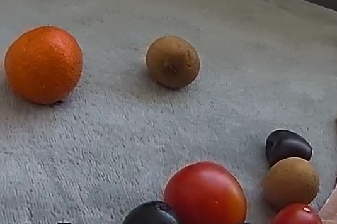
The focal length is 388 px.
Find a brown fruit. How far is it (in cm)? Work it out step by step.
Pixel: (173, 61)
Edges: (147, 50), (197, 75)
Apparent span = sqrt((197 - 147)^2 + (75 - 50)^2) = 56 px
Actual span: about 3.0 cm
Depth = focal length * actual span / apparent span = 388 * 3.0 / 56 = 20.8 cm
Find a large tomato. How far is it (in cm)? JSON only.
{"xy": [206, 202], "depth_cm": 13.9}
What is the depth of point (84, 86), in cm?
19.1
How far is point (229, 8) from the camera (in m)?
0.281
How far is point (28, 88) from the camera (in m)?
0.165
